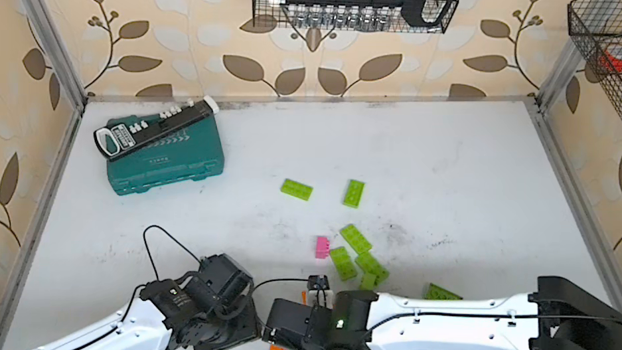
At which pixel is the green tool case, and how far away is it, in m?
(178, 143), 1.079 m
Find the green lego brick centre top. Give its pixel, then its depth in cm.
(352, 234), 99.3 cm
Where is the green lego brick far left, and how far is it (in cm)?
(303, 191), 105.6 cm
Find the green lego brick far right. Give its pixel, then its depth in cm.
(353, 196), 104.7 cm
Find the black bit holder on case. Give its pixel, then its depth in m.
(110, 139), 1.071 m
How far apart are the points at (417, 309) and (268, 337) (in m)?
0.21
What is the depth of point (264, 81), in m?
1.23
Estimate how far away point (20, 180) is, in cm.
101.6
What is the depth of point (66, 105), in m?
1.24
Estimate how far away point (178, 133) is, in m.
1.09
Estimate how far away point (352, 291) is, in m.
0.61
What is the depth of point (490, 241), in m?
0.97
